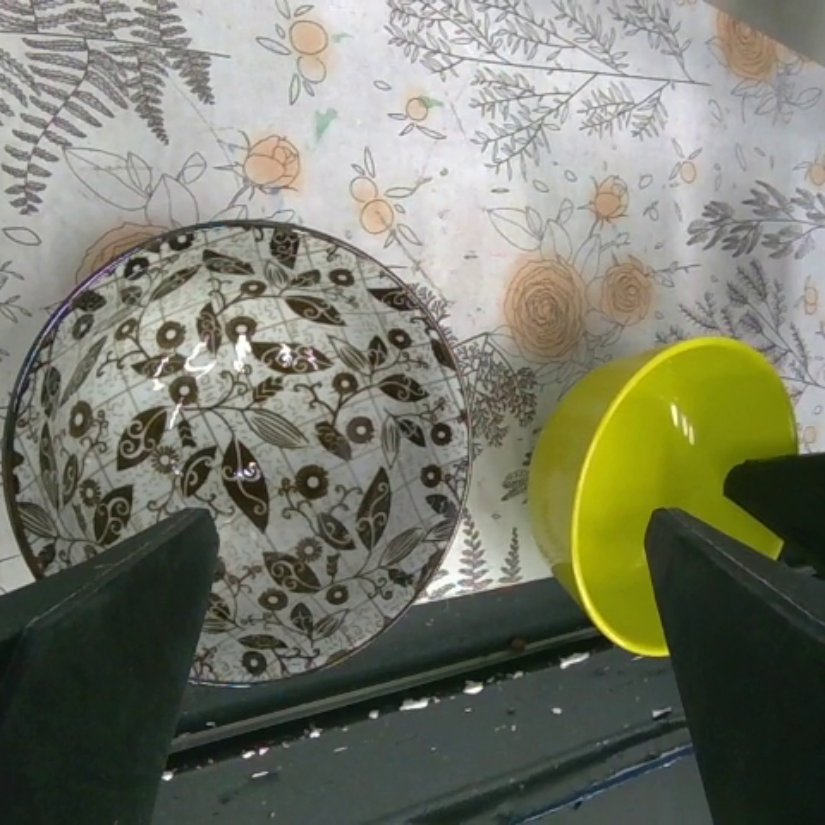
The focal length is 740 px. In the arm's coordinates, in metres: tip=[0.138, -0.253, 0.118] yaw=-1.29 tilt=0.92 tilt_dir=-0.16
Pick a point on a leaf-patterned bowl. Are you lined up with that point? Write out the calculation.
Leaf-patterned bowl: at (241, 385)
Spot straight below the gripper: (287, 461)
Offset right in the image ~ -0.014 m
Offset up in the image ~ 0.025 m
Image right, in the arm's axes = (cos(yaw), sin(yaw)) = (cos(-1.29), sin(-1.29)) = (0.277, -0.961)
Image up, in the arm's axes = (-sin(yaw), cos(yaw)) = (0.961, 0.277)
Move = offset right * image right + offset up * image up = -0.014 * (0.277, -0.961) + 0.025 * (0.961, 0.277) = (0.020, 0.020) m
Target = tip + move = (0.138, -0.253) + (0.020, 0.020) = (0.158, -0.233) m
Length of the move = sqrt(0.020**2 + 0.020**2) = 0.028 m
Lined up (within 0.02 m)? 0.028 >= 0.02, so no
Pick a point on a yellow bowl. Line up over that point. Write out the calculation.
Yellow bowl: at (676, 411)
Spot straight below the gripper: (287, 461)
Offset right in the image ~ 0.154 m
Offset up in the image ~ 0.014 m
Image right, in the arm's axes = (cos(yaw), sin(yaw)) = (cos(-1.29), sin(-1.29)) = (0.277, -0.961)
Image up, in the arm's axes = (-sin(yaw), cos(yaw)) = (0.961, 0.277)
Move = offset right * image right + offset up * image up = 0.154 * (0.277, -0.961) + 0.014 * (0.961, 0.277) = (0.056, -0.144) m
Target = tip + move = (0.138, -0.253) + (0.056, -0.144) = (0.194, -0.397) m
Length of the move = sqrt(0.056**2 + (-0.144)**2) = 0.155 m
Lined up before moving (within 0.02 m)? 0.155 >= 0.02, so no
